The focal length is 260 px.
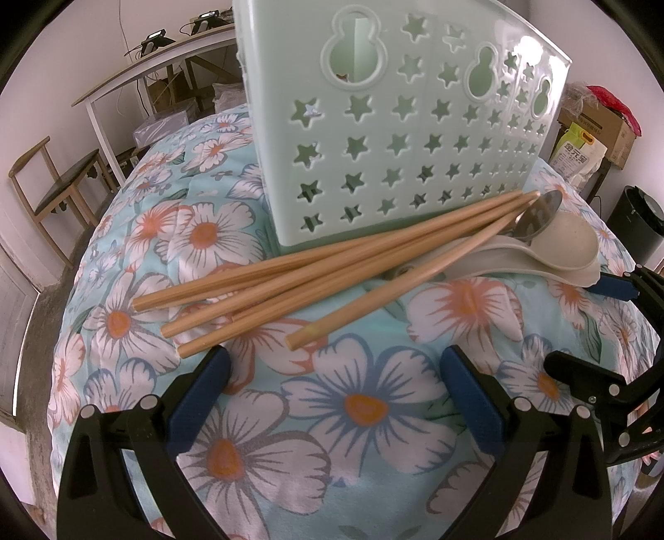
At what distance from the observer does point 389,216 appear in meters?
0.128

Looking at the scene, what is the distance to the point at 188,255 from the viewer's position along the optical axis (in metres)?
0.129

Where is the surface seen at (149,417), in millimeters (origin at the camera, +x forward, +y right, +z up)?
(53, -54, -41)

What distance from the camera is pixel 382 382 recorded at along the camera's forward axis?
98 mm

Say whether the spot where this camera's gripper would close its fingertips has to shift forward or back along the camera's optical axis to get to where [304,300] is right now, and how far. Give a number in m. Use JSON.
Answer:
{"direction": "back", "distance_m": 0.019}

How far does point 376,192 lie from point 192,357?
0.115 meters

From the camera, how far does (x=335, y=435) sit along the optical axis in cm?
8.4

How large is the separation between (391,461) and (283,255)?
106 mm

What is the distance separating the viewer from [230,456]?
7.7 cm

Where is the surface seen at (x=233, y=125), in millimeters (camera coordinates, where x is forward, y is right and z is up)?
(253, -120, 187)

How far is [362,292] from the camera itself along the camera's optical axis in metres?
0.118

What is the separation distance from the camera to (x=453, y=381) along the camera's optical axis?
0.088 m

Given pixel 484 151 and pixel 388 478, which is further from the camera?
pixel 484 151

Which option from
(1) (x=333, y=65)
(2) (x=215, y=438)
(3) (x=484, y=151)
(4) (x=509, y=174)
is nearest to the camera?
(1) (x=333, y=65)

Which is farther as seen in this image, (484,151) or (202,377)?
(484,151)

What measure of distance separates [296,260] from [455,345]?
0.268 feet

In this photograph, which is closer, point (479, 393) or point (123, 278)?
point (479, 393)

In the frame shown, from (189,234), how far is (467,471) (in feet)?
0.615

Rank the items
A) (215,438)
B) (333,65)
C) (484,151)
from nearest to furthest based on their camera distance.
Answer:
(333,65) < (215,438) < (484,151)

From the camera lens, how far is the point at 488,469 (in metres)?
0.067

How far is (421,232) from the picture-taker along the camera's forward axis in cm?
12.8

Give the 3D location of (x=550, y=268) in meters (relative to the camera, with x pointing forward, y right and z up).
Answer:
(0.116, 0.136, 0.007)

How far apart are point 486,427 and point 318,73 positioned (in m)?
0.124

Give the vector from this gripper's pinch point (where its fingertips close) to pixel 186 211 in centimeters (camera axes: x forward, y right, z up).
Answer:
(2.1, -10.0, 8.2)

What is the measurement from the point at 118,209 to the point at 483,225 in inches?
12.67

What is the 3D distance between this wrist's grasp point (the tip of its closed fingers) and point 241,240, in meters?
0.078

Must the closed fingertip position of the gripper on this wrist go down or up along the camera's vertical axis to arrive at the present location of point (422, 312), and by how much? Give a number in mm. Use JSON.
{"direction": "up", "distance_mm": 20}
